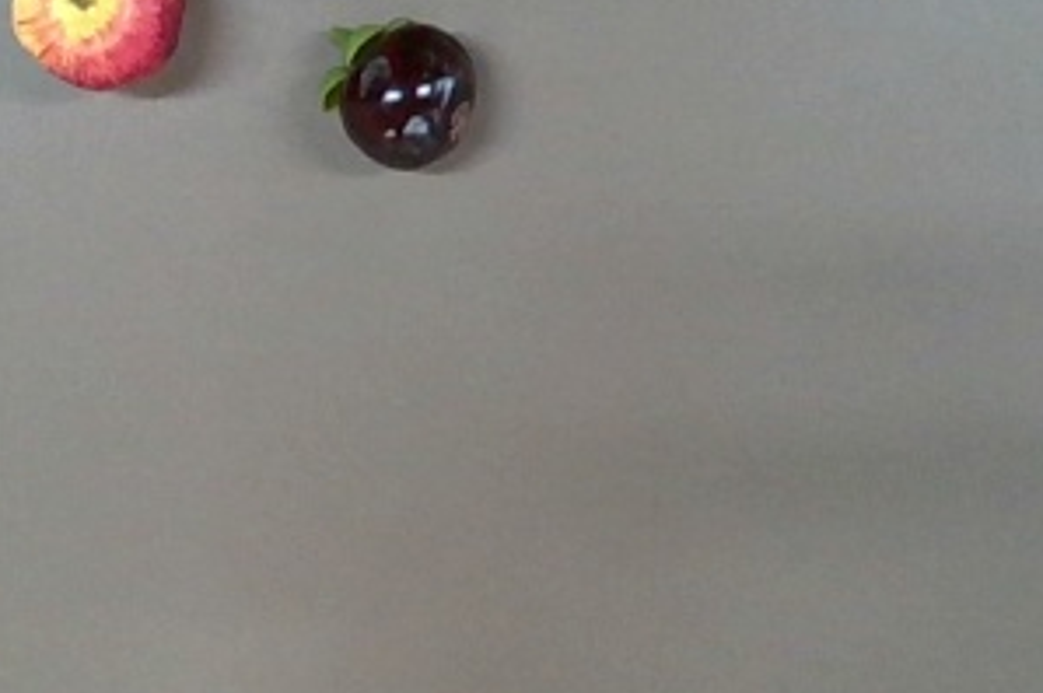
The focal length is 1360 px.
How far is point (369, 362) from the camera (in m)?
0.633
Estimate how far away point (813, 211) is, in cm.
61.3
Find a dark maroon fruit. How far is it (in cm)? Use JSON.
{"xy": [400, 85], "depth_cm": 55.8}
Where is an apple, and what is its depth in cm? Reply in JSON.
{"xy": [99, 5], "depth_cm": 54.6}
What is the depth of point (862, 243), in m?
0.614
